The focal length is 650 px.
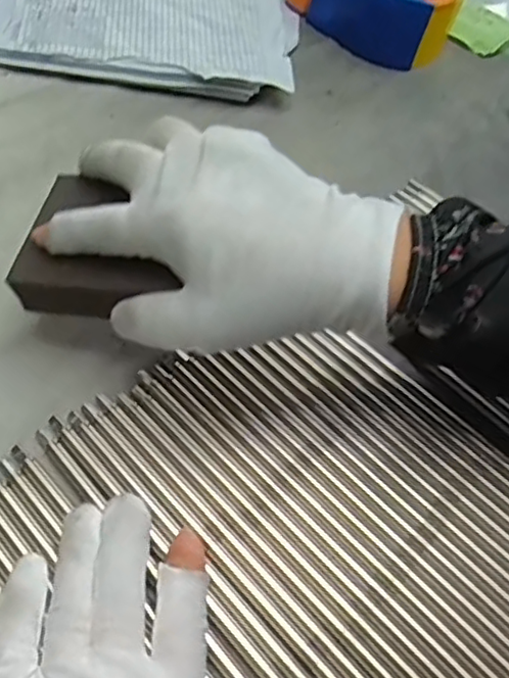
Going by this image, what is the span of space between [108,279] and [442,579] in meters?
0.193

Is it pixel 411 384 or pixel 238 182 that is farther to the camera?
pixel 411 384

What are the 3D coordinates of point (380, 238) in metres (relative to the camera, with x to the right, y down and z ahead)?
(0.047, -0.037, 0.244)

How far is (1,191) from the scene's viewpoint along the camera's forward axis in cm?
39.6

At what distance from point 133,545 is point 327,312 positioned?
122mm

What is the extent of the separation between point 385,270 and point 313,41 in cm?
39.7

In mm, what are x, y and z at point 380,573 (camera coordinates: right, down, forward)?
(54, 101, 286)

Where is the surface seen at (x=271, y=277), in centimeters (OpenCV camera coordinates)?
(0.6, -2.3, 24.1)

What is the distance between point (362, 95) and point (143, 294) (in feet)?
1.077

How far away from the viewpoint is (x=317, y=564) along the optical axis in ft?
0.933

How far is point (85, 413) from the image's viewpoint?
0.312m

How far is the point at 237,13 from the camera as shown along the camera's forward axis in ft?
1.714

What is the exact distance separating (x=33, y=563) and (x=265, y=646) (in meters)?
0.098

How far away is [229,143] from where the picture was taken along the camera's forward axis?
0.901 ft

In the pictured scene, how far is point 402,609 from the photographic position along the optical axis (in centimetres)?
27.9

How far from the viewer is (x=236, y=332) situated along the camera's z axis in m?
0.246

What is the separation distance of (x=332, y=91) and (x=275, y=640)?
41.2 centimetres

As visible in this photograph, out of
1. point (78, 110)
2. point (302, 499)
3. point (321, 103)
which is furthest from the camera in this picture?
point (321, 103)

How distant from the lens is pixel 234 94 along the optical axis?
0.476 metres

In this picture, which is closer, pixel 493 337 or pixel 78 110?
pixel 493 337

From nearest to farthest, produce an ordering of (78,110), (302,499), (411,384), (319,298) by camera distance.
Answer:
(319,298) < (302,499) < (411,384) < (78,110)

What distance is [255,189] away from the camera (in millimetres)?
257

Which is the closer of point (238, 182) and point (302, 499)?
point (238, 182)
